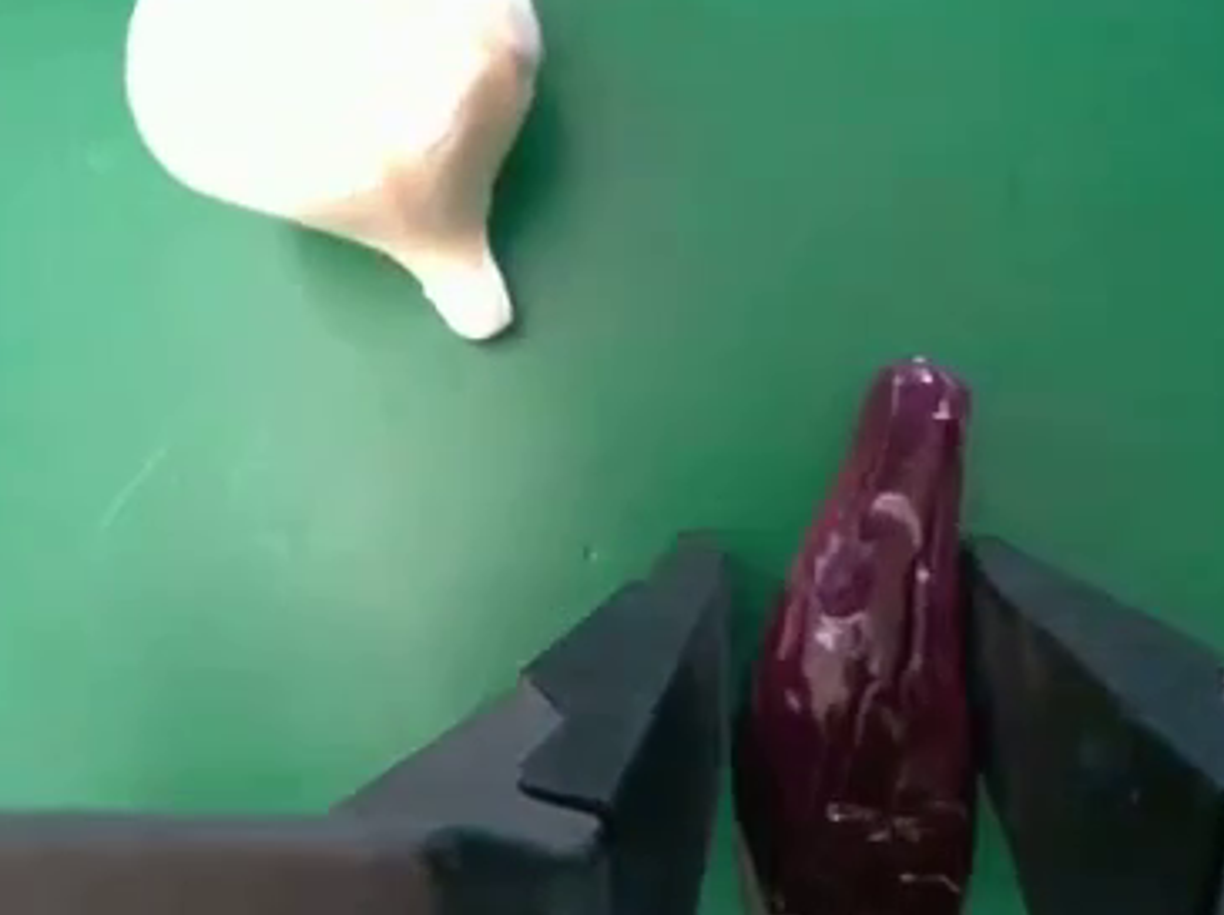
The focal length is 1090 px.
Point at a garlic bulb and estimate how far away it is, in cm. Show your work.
Position in the image: (333, 31)
Edge pixels: (127, 76), (521, 118)
Size in the image = sqrt((521 - 127)**2 + (118 - 76)**2) = 396 px
Real size ~ 3.0 cm
Depth = focal length * real size / size in the image = 1090 * 3.0 / 396 = 8.3 cm
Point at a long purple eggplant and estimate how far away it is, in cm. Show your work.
Position in the image: (853, 772)
Edge pixels: (752, 682), (964, 682)
Size in the image = 964 - 752 = 212 px
Real size ~ 1.9 cm
Depth = focal length * real size / size in the image = 1090 * 1.9 / 212 = 9.8 cm
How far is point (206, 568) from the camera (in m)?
0.100
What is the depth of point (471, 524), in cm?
10.2
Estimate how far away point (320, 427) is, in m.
0.102
